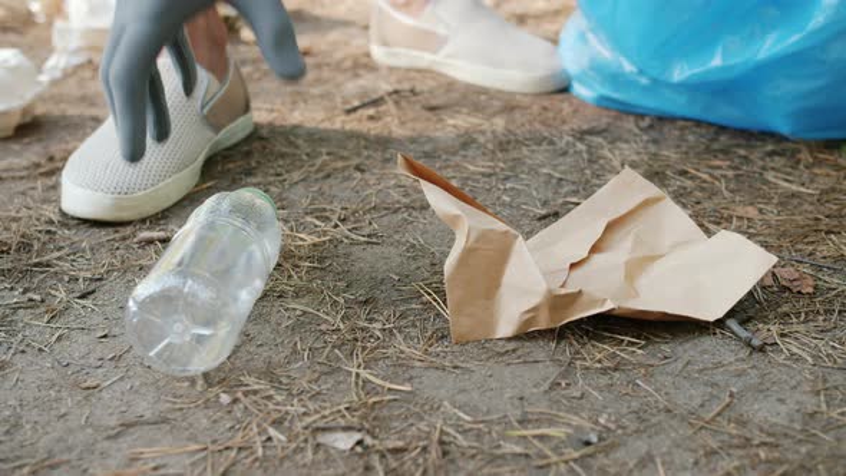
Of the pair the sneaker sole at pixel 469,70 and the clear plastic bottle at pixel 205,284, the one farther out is the sneaker sole.
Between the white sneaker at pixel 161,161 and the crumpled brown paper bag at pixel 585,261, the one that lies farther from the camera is the white sneaker.
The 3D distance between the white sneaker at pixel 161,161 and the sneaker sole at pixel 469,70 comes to 46.8 centimetres.
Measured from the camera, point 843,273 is 111.6 centimetres away.
